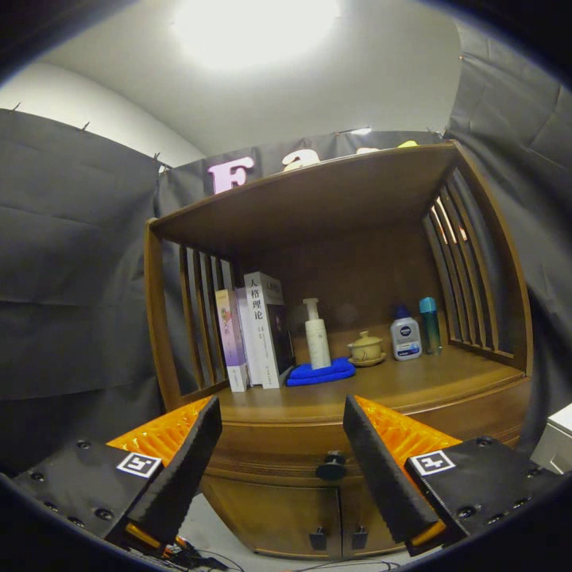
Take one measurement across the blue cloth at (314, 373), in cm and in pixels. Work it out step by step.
Actual size: about 13.2 cm
Edges: (287, 378), (353, 366)
Size in the image = sqrt((353 - 287)^2 + (378 - 366)^2) = 67 px
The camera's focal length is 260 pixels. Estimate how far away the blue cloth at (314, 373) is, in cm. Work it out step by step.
Distance = focal length * actual size / size in the image = 260 * 13.2 / 67 = 51.2 cm
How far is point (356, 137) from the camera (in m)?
1.194
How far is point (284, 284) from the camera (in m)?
0.696
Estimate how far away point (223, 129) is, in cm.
209.4
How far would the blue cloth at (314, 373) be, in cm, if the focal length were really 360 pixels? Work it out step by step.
Distance = focal length * actual size / size in the image = 360 * 13.2 / 67 = 70.9 cm
